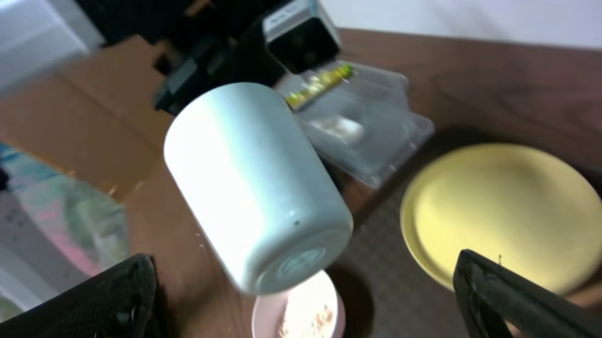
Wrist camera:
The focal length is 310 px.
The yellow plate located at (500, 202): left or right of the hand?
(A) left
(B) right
(B)
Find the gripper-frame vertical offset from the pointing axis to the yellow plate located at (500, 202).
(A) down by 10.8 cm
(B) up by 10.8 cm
(A)
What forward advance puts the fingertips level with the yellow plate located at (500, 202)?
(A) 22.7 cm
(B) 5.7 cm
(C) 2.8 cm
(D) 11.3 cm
(A)
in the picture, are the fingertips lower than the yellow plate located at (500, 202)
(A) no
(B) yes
(B)
